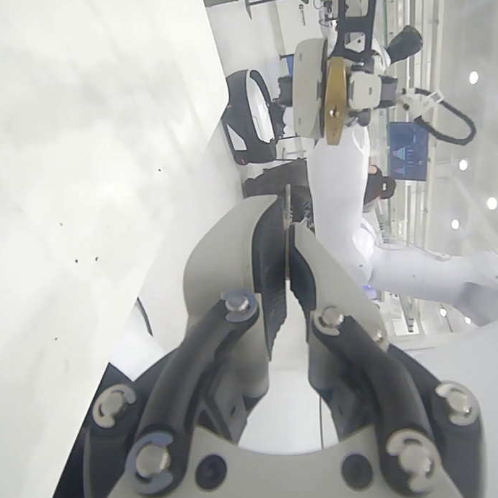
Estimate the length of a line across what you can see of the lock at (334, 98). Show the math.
True size ≈ 5.0 cm
Opposite edges: (334, 58), (336, 144)
Size in the image = √((336 − 334)² + (144 − 58)²) = 86 px
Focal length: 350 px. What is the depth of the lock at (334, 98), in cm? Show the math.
Distance = focal length × true size / size in the image = 350 × 5.0 / 86 = 20.3 cm
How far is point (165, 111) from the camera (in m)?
0.418
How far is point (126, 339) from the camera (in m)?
0.694
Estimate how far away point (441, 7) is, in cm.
452.0
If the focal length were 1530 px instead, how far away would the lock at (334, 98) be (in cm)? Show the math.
Distance = focal length × true size / size in the image = 1530 × 5.0 / 86 = 89.0 cm
